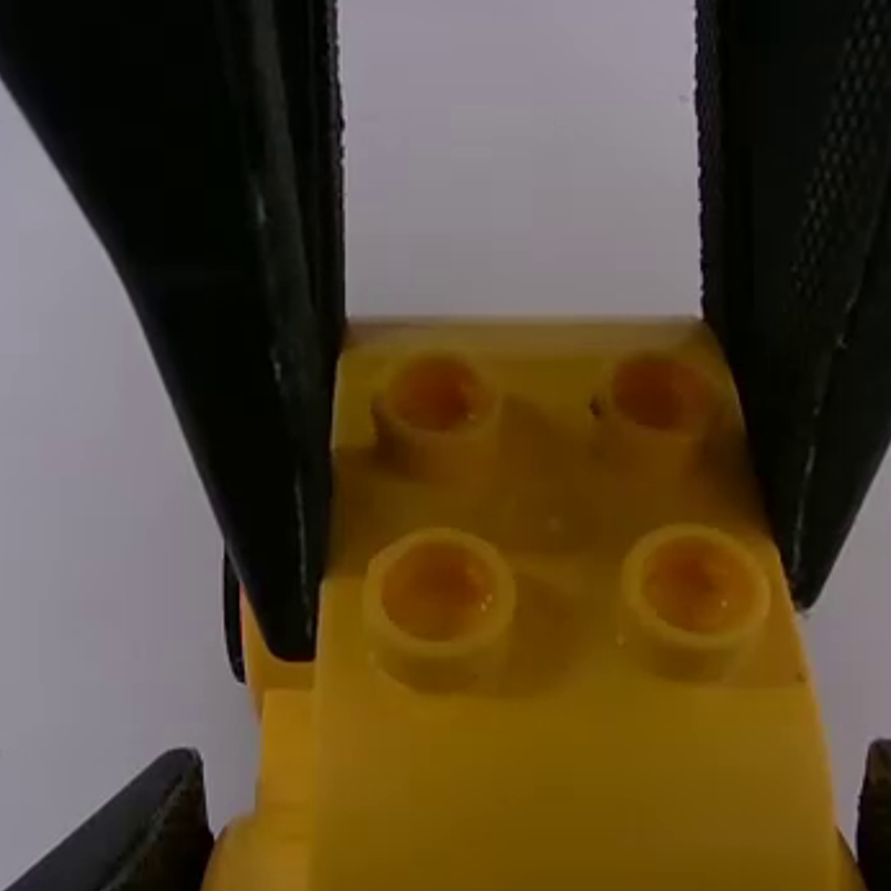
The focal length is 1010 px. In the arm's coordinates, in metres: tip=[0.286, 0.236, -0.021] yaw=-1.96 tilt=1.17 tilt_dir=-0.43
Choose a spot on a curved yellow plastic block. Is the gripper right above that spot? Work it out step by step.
Curved yellow plastic block: at (542, 827)
Going straight down, the gripper lands at: (543, 817)
Error right in the picture ~ -0.003 m
Error up in the picture ~ -0.013 m
Picture right, in the arm's axes = (cos(yaw), sin(yaw)) = (cos(-1.96), sin(-1.96)) = (-0.379, -0.925)
Picture up, in the arm's axes = (-sin(yaw), cos(yaw)) = (0.925, -0.379)
Move = error right * picture right + error up * picture up = -0.003 * (-0.379, -0.925) + (-0.013) * (0.925, -0.379) = (-0.011, 0.008) m
Target = tip + move = (0.286, 0.236) + (-0.011, 0.008) = (0.275, 0.244) m
Length of the move = sqrt((-0.011)**2 + 0.008**2) = 0.014 m
Lined up (within 0.02 m)? 0.014 < 0.02, so yes
